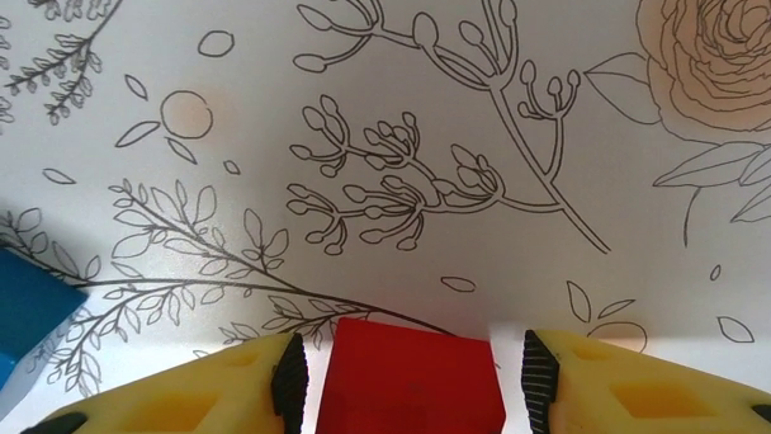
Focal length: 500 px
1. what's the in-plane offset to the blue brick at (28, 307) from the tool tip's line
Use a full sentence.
Depth aside, aligning with the blue brick at (28, 307) needs a move of 7.0 cm to the left and 1.1 cm up.
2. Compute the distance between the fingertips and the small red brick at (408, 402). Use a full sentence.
The distance separating the small red brick at (408, 402) from the fingertips is 1.0 cm.
